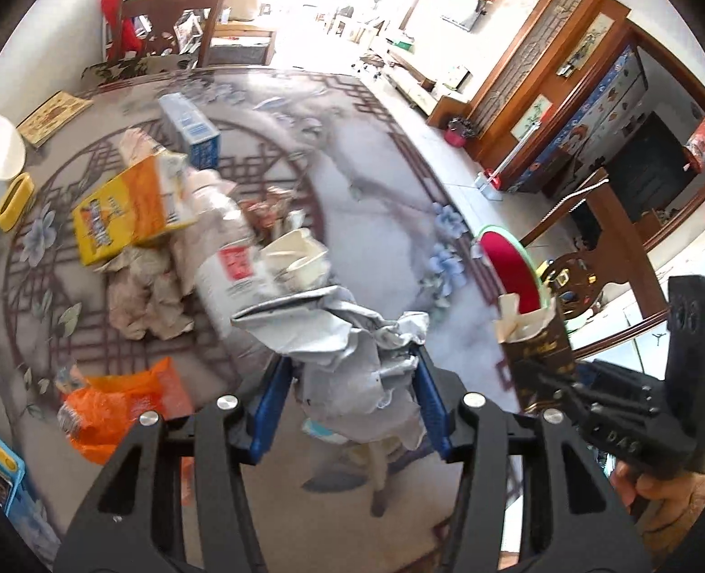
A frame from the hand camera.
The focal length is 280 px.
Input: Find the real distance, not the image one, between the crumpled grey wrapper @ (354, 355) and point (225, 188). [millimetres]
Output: Around 236 mm.
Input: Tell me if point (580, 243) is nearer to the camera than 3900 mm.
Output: Yes
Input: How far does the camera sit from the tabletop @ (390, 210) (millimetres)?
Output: 356 mm.
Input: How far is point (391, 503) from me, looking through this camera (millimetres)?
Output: Around 192 mm.
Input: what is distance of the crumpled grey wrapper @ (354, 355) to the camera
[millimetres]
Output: I'd estimate 99 mm.
